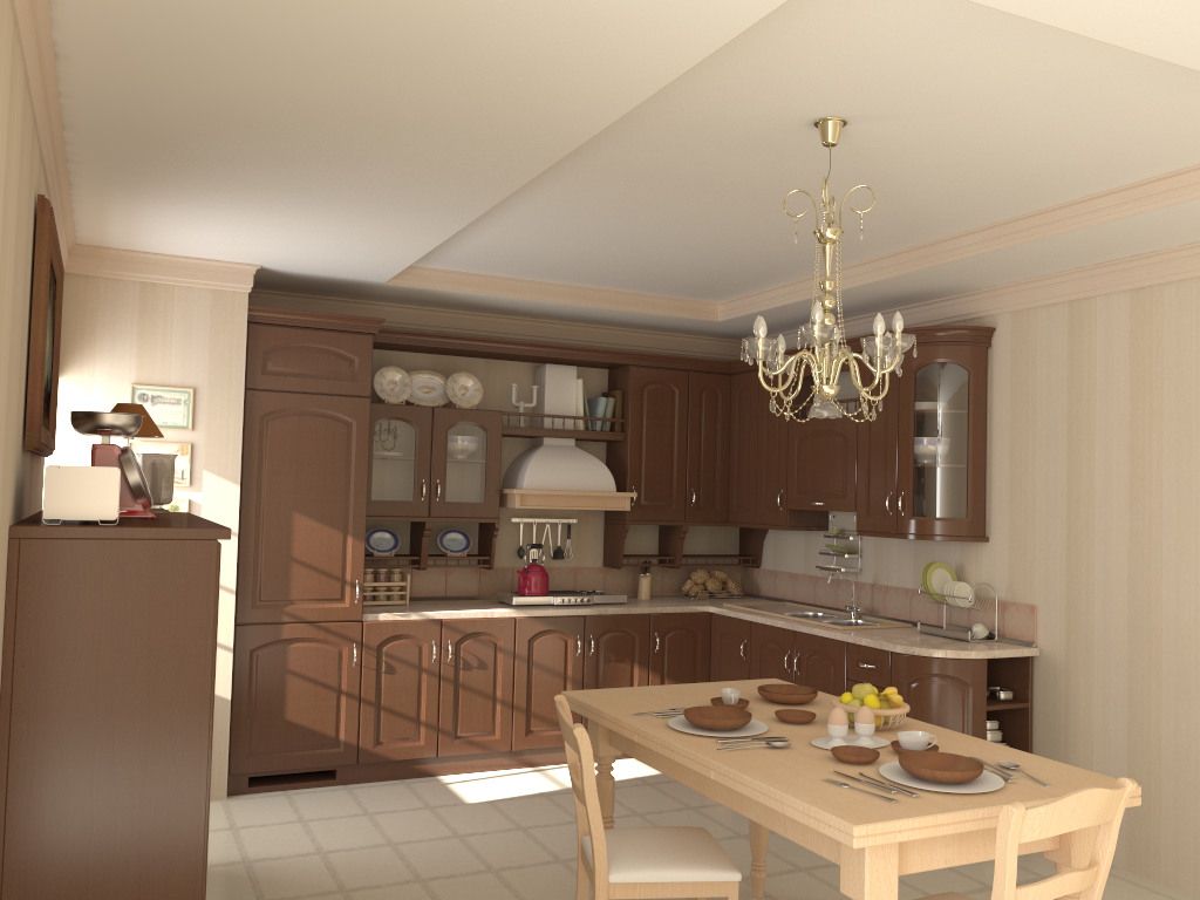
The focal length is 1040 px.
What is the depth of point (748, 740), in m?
2.955
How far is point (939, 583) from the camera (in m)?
5.010
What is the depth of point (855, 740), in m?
2.945
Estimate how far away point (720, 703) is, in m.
3.384
